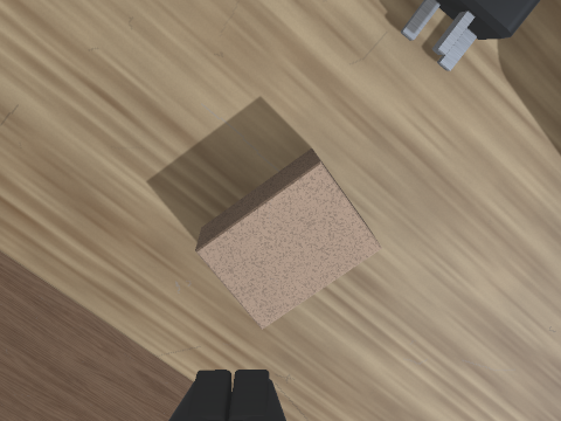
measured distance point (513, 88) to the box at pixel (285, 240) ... 130 mm
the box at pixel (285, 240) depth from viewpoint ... 227 mm
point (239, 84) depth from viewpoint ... 238 mm
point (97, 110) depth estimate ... 238 mm
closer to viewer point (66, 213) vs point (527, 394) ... point (66, 213)
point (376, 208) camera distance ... 260 mm
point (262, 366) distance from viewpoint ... 283 mm
